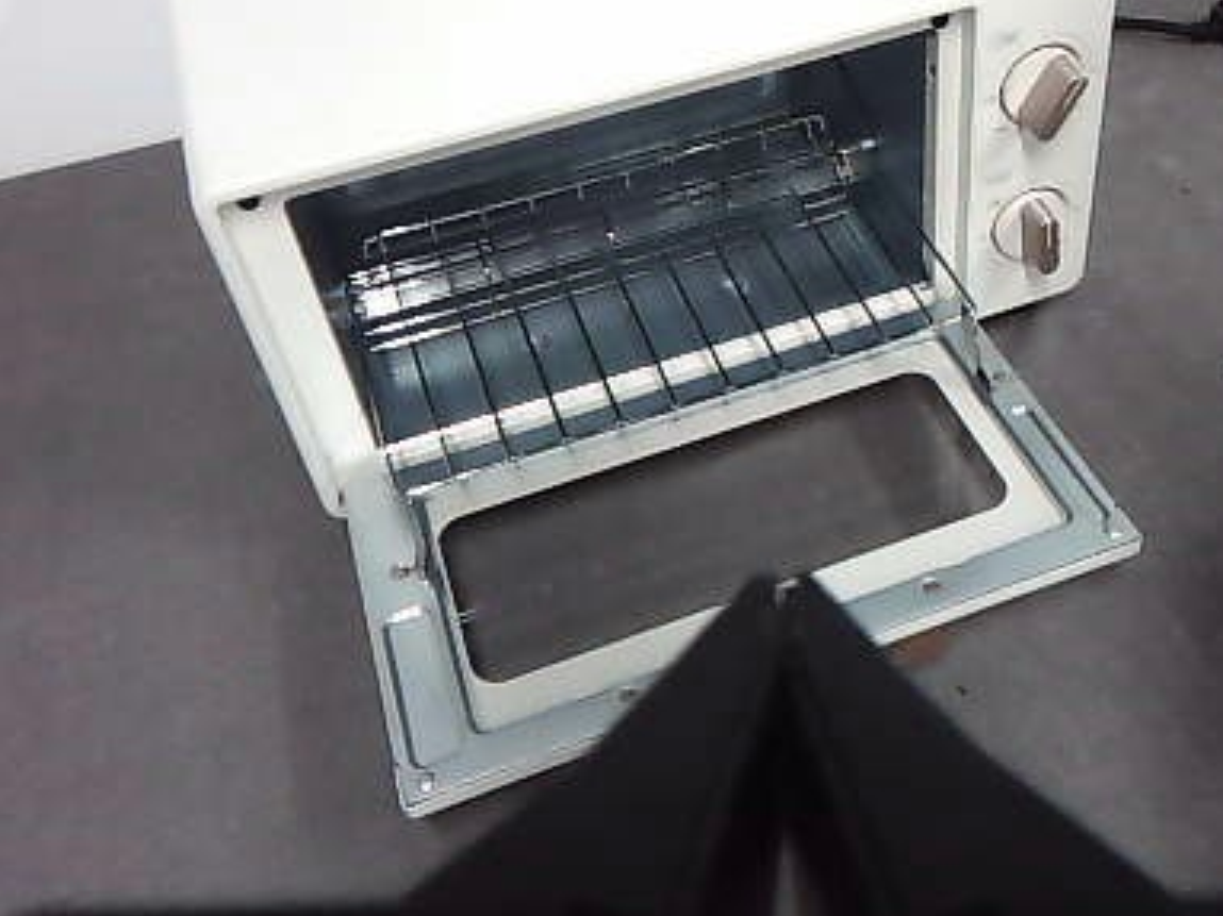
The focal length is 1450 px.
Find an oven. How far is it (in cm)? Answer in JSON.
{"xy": [617, 154], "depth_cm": 74.7}
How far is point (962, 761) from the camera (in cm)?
9.4
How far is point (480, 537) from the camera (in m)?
0.64
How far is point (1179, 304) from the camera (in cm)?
71.9
